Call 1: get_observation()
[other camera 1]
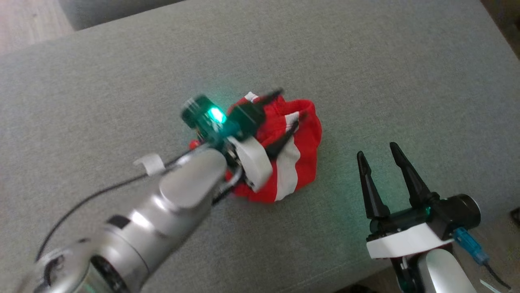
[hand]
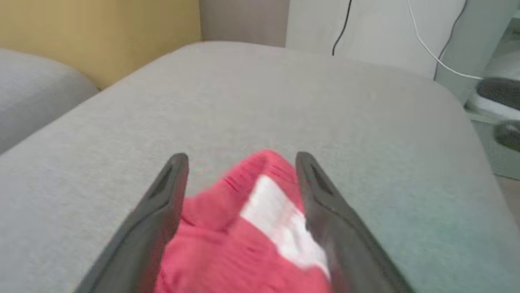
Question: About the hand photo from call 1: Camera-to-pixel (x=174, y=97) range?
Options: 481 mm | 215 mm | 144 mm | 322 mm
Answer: 322 mm

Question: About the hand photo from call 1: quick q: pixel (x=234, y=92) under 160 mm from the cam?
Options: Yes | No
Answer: No

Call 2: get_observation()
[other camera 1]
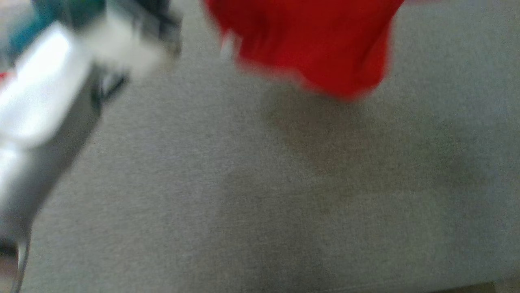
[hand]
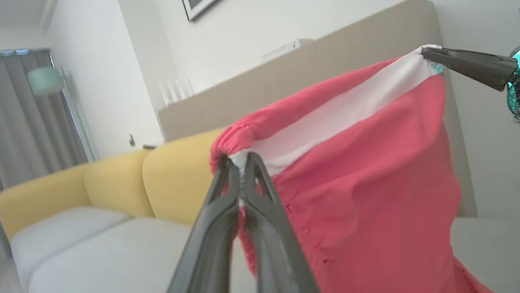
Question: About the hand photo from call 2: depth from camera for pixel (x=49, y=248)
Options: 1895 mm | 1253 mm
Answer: 1253 mm

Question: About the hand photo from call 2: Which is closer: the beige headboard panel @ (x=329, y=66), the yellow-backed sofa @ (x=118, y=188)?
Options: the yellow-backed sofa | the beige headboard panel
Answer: the beige headboard panel

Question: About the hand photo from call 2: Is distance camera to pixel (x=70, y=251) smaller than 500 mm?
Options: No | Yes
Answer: No

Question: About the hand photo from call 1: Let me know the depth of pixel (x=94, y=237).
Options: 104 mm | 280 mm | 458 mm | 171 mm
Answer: 171 mm

